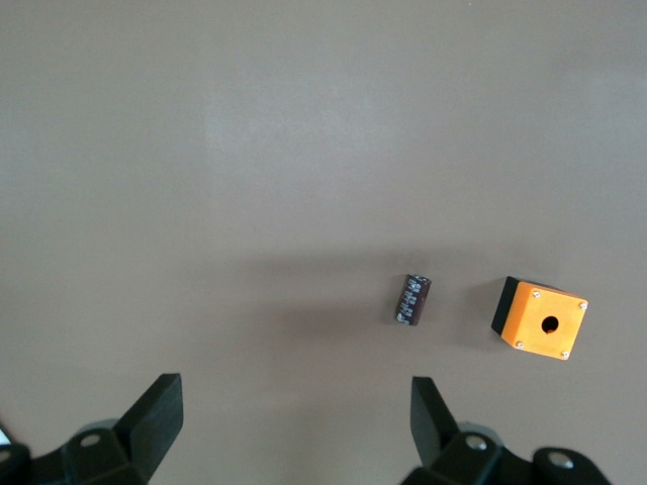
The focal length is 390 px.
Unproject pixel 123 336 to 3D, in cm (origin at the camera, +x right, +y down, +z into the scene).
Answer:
(-27.4, 12.6, 52.6)

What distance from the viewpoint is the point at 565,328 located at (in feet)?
1.521

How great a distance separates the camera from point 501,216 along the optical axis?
50.4cm

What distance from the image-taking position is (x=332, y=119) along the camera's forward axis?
484 millimetres

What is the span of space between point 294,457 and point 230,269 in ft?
0.941

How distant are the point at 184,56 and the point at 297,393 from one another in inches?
18.14

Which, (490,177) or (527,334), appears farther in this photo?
(490,177)

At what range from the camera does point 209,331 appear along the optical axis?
526mm

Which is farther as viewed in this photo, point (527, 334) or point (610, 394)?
point (610, 394)

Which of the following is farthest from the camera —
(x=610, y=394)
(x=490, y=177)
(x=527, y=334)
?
(x=610, y=394)

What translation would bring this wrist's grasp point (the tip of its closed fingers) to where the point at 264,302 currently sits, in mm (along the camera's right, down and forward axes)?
(-71, 18, 356)

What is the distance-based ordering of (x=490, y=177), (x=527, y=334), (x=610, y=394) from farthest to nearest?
(x=610, y=394) > (x=490, y=177) > (x=527, y=334)

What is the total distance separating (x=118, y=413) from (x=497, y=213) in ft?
1.919

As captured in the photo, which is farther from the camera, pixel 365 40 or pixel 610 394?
pixel 610 394

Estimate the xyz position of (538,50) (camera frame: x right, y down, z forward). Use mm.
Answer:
(259, -237, 473)

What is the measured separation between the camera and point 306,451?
55.5 centimetres

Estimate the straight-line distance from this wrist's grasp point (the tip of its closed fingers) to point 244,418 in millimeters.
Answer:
437

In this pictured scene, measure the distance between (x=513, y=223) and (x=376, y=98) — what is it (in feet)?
0.780

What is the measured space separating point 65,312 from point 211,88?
356 millimetres

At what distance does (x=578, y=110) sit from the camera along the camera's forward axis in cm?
48.4

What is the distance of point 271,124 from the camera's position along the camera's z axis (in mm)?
485

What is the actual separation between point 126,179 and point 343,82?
0.978 feet

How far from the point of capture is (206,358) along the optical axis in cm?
53.2

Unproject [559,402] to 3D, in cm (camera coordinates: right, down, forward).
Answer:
(32.8, 22.3, 54.5)

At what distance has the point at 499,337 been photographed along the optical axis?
53.0cm

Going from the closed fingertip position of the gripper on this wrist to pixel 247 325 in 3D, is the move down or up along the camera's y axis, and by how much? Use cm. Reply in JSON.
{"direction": "down", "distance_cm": 5.0}

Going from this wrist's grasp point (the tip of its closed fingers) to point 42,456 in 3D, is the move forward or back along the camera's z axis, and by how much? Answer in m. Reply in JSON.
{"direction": "back", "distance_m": 0.058}
